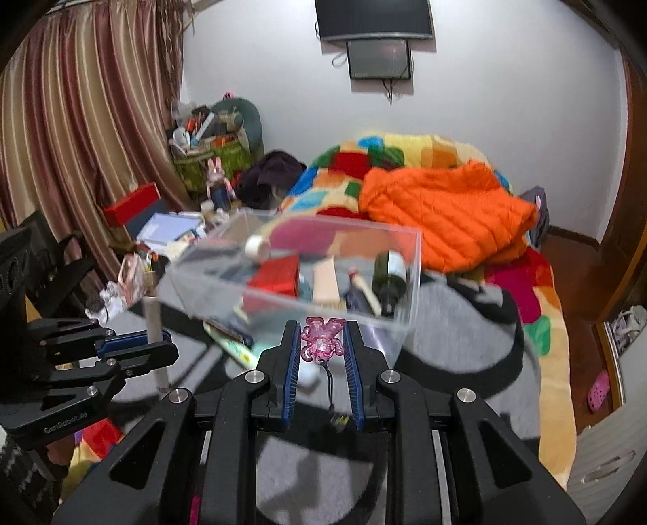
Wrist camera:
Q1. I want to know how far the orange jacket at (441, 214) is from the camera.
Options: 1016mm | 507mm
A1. 507mm

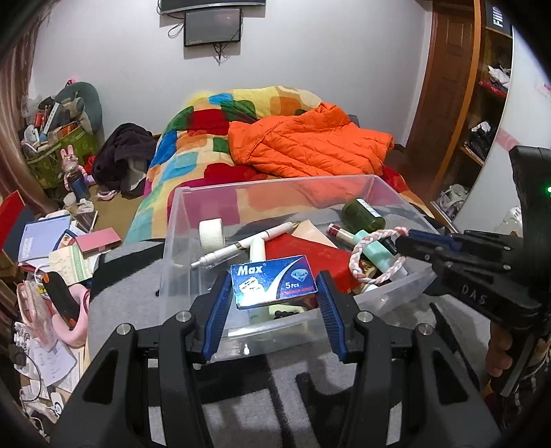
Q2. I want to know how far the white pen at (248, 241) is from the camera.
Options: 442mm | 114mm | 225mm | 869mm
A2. 225mm

